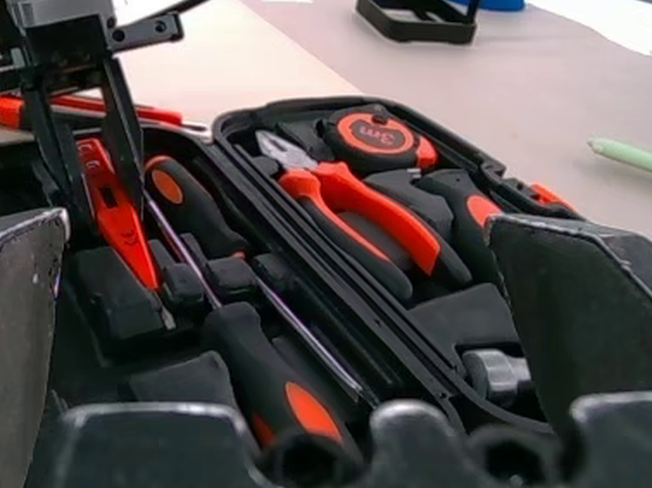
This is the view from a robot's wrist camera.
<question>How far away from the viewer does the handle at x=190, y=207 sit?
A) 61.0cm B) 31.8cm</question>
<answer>B) 31.8cm</answer>
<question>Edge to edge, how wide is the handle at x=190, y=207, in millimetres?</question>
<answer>22mm</answer>
